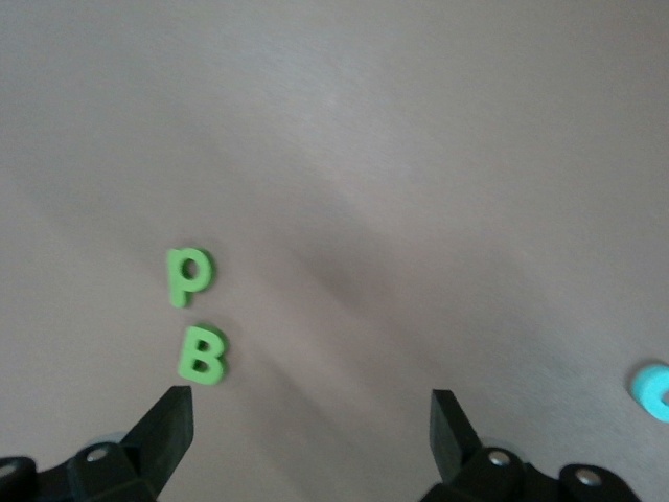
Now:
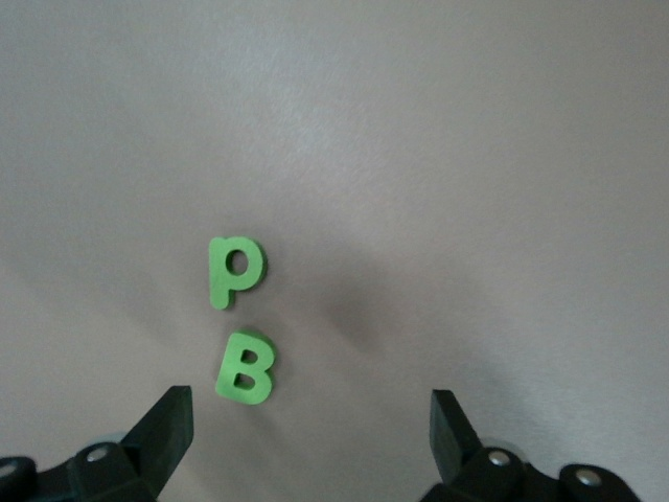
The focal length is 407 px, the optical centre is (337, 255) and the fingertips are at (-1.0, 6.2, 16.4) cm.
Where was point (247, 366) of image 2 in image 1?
[202, 354]
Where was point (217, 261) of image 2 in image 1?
[173, 269]
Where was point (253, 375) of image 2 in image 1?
[207, 361]
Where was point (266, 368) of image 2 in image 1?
[218, 355]
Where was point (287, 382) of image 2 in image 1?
[238, 366]
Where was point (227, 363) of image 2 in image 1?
[186, 351]
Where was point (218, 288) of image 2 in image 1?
[176, 290]
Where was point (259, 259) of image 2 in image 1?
[209, 266]
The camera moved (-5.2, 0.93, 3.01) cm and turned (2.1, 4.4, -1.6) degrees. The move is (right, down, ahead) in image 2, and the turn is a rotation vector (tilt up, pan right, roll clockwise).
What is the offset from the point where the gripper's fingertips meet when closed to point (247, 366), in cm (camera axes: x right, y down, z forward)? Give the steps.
Match in image 1: (202, 354)
Lens distortion: small
With the camera's turn undone = (202, 354) rotated by (-2.1, -4.4, 1.6) degrees = (162, 369)
Shift in x = 162 - 247 = -85 px
Pixels from centre = 162 - 337 = -175 px
Depth = (focal length * move right - pixels from centre * move ahead) / shift = (407 * (-5.2) - (-175) * 3.01) / (-85) = (-2116.4 - (-526.75)) / (-85) = -1589.65 / (-85) = 18.7 cm
Right of the camera = (x - centre x) * depth / focal length = (247 - 337) * 18.7 / 407 = -4.1 cm
Down from the camera = (y - centre y) * depth / focal length = (366 - 255) * 18.7 / 407 = 5.1 cm
Offset = (right, down, depth) - fingertips = (-4.1, 5.1, 18.7) - (-1.0, 6.2, 16.4) = (-3.1, -1.1, 2.3) cm
If I closed now, would that point be between the fingertips? no
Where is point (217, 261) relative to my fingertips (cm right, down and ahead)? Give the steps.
Match in image 1: (173, 269)
Lens distortion: small
With the camera's turn undone = (173, 269) rotated by (-2.1, -4.4, 1.6) degrees = (135, 280)
Shift in x = 135 - 217 = -82 px
Pixels from centre = 135 - 337 = -202 px
Depth = (focal length * move right - pixels from centre * move ahead) / shift = (407 * (-5.2) - (-202) * 3.01) / (-82) = (-2116.4 - (-608.02)) / (-82) = -1508.38 / (-82) = 18.4 cm
Right of the camera = (x - centre x) * depth / focal length = (217 - 337) * 18.4 / 407 = -5.4 cm
Down from the camera = (y - centre y) * depth / focal length = (261 - 255) * 18.4 / 407 = 0.3 cm
Offset = (right, down, depth) - fingertips = (-5.4, 0.3, 18.4) - (-1.0, 6.2, 16.4) = (-4.4, -5.9, 2.0) cm
If I closed now, would that point be between the fingertips? no
